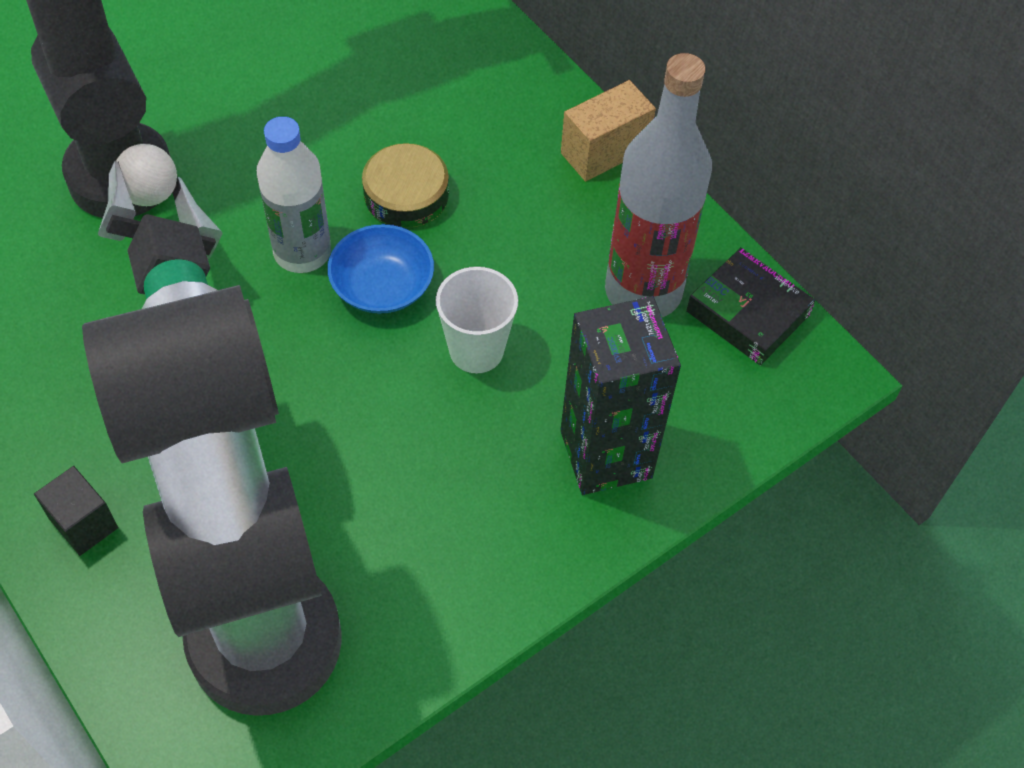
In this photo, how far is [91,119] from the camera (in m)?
1.251

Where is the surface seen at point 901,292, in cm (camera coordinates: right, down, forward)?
(46.4, -10.9, 164.9)

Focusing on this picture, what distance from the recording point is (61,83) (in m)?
1.226

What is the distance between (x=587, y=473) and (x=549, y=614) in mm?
124

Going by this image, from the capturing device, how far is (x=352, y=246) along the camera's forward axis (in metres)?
1.337

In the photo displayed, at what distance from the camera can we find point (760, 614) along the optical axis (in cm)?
181.6

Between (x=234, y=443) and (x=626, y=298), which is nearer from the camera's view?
(x=234, y=443)

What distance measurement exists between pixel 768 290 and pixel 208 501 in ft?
2.008

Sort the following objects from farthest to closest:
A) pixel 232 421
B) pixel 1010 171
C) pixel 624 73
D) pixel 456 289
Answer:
1. pixel 624 73
2. pixel 1010 171
3. pixel 456 289
4. pixel 232 421

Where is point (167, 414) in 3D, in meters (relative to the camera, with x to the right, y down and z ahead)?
(-0.219, 0.019, 0.879)

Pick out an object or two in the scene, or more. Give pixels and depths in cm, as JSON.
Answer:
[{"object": "block", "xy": [76, 510], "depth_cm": 114.8}, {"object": "bottle", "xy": [661, 196], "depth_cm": 116.4}]

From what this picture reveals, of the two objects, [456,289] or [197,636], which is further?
[456,289]

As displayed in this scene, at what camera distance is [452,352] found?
1270 mm

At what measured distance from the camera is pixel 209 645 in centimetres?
110.9

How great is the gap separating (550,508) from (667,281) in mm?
237

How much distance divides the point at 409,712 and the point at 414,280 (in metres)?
0.422

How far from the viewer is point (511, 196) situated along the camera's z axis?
4.581ft

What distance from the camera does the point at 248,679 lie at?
1.096 metres
